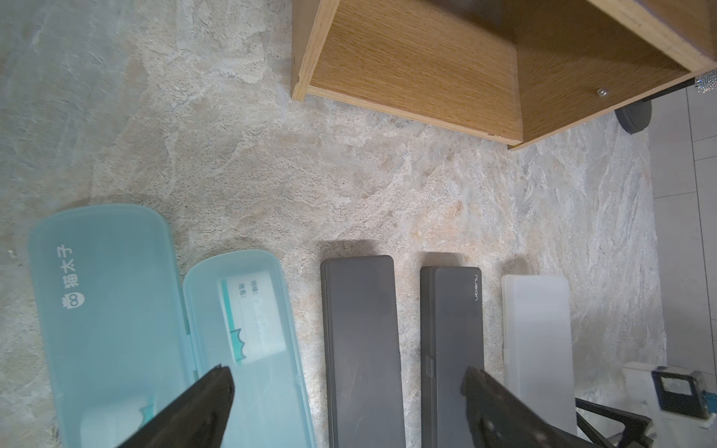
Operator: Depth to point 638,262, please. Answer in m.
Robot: 0.477 m
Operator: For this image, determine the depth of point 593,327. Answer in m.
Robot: 0.408 m
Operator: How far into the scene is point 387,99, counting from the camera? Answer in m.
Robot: 0.254 m
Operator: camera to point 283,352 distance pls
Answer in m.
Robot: 0.205 m
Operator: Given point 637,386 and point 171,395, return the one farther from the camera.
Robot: point 637,386
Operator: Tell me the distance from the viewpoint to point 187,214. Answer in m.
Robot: 0.200 m
